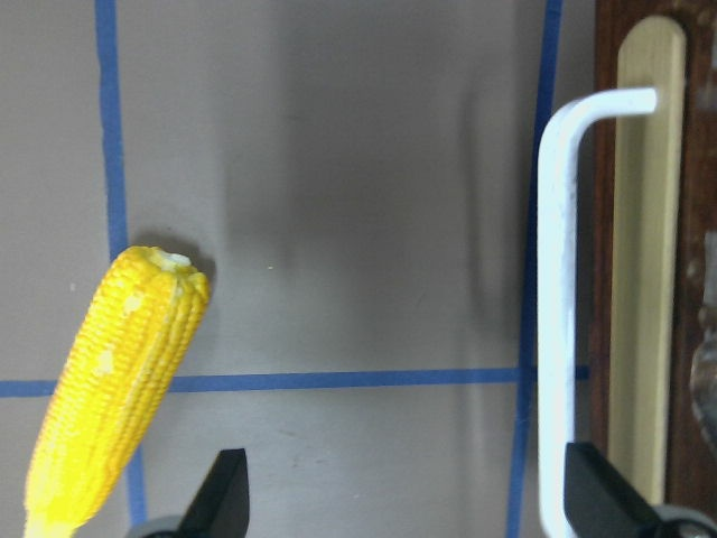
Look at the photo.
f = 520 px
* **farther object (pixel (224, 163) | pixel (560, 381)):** Pixel (224, 163).
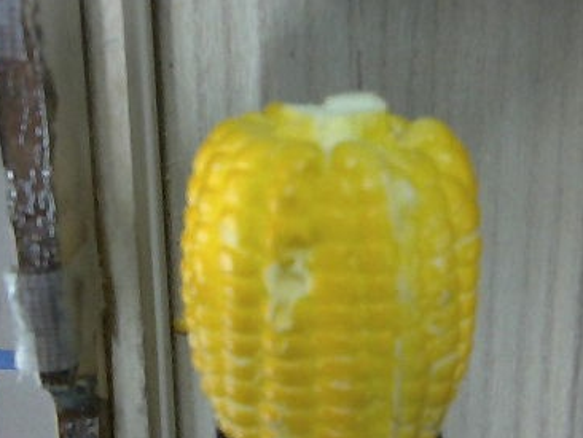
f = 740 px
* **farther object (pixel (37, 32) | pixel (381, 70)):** Pixel (381, 70).
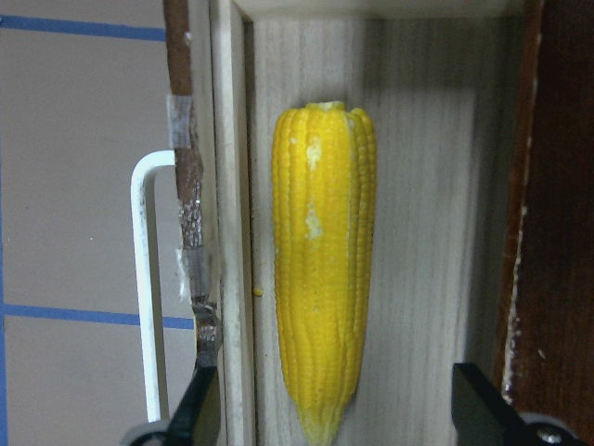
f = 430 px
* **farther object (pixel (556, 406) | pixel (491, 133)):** Pixel (491, 133).
